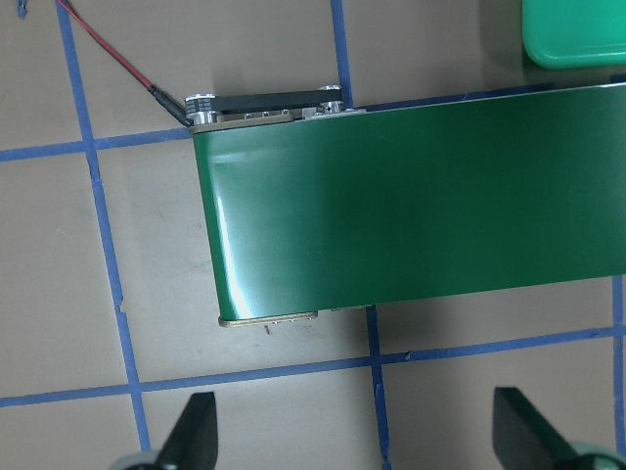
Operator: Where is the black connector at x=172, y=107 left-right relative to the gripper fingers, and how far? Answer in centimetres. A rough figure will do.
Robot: left 14
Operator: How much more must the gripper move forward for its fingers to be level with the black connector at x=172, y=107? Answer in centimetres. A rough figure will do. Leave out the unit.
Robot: 26
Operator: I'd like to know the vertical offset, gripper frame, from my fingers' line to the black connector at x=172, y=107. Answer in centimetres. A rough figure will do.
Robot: up 14
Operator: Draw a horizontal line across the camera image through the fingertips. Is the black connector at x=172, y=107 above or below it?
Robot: above
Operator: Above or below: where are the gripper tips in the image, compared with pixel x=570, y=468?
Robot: above
